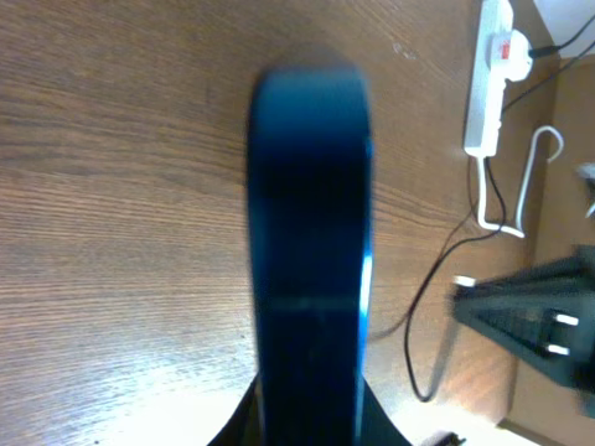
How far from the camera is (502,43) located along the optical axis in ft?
1.609

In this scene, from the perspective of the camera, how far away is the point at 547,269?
0.806 feet

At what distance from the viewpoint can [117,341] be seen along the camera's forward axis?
22.4 centimetres

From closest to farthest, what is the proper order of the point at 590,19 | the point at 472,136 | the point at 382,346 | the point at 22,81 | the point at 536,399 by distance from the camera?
the point at 22,81, the point at 382,346, the point at 472,136, the point at 590,19, the point at 536,399

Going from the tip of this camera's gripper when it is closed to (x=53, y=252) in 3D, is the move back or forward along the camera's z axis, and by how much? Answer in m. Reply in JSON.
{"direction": "forward", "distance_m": 0.102}

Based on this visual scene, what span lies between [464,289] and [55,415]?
24.6cm

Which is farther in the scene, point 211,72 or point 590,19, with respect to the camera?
point 590,19

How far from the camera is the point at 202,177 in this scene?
25.2cm

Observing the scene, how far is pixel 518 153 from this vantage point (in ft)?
2.311

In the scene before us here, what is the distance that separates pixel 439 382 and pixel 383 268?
254 mm

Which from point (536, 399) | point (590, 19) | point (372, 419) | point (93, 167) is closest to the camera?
point (372, 419)

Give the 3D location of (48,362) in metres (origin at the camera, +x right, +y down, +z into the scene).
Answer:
(-0.122, 0.069, 0.201)

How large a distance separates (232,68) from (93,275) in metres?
0.149

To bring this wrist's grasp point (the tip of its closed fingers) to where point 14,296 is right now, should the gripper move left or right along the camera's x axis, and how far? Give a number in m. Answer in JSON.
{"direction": "left", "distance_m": 0.132}

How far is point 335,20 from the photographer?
1.060 feet

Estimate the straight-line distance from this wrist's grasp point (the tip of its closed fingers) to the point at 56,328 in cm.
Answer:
16.2

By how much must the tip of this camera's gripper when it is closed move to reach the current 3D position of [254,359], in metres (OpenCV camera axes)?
(-0.034, 0.067, 0.203)

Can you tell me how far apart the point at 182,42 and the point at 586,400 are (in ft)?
0.995

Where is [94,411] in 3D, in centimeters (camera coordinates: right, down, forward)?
(-10.9, 10.2, 21.9)

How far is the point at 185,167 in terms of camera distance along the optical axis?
9.55 inches

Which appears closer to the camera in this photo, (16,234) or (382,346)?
(16,234)

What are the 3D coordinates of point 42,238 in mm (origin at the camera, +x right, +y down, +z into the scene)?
(-120, 7, 193)

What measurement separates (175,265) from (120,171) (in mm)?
64

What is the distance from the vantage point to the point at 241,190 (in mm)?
275

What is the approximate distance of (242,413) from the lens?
6.3 centimetres

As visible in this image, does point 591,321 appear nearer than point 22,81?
No

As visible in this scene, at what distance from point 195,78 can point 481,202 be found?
0.470 metres
